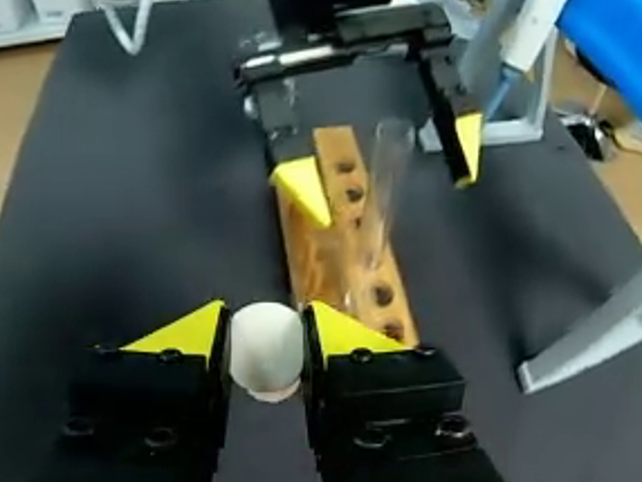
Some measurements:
how far away is the surface at 111,303 from the camera in this shot
Answer: About 39 centimeters from the camera.
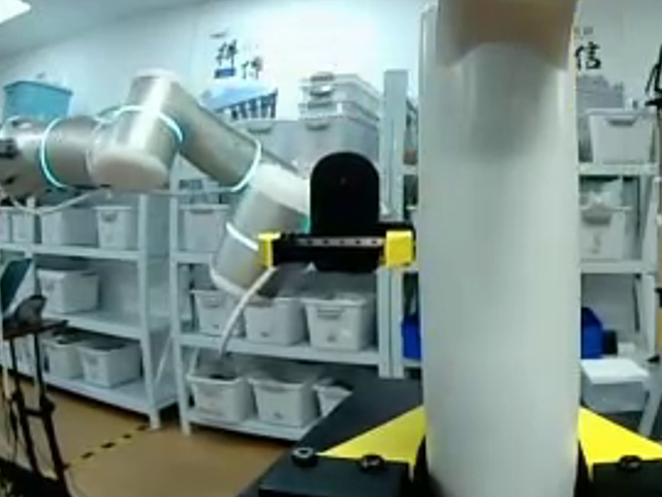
how far away is the surface at 370,345 from the camera in this shot
Answer: About 239 centimeters from the camera.
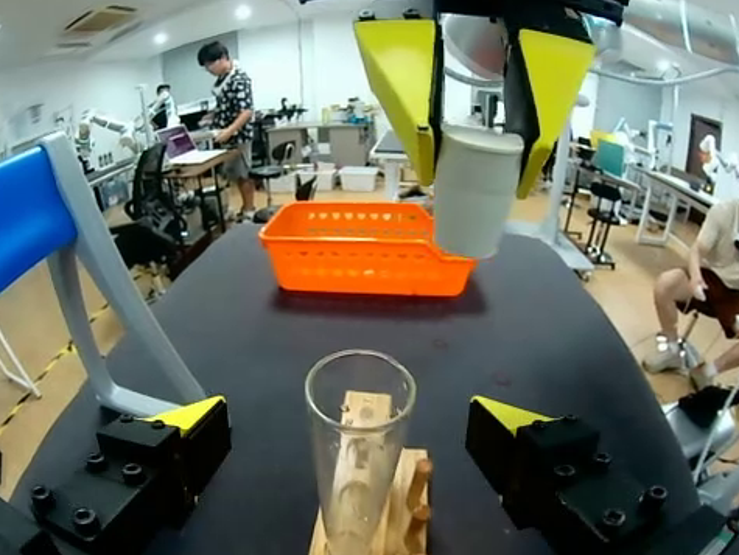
how far away is the surface at 165,240 from the camera in this shot
Answer: About 128 centimeters from the camera.
